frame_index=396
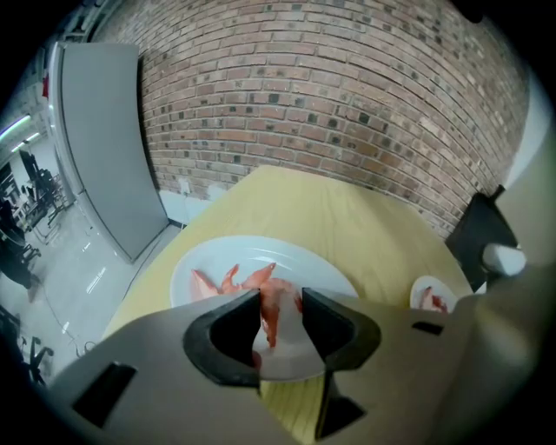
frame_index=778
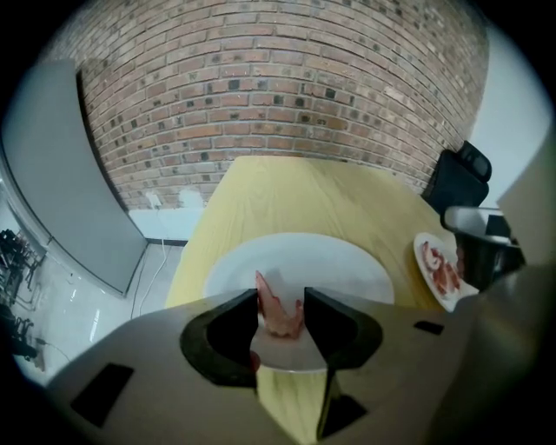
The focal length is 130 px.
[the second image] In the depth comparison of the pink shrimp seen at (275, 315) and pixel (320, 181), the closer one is the pink shrimp seen at (275, 315).
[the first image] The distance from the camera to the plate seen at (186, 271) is 4 inches.
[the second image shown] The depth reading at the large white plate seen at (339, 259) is 5 inches.
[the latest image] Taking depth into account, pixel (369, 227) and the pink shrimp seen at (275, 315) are 7 inches apart.
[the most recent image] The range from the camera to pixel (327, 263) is 5 inches.
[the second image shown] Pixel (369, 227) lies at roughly 7 inches from the camera.
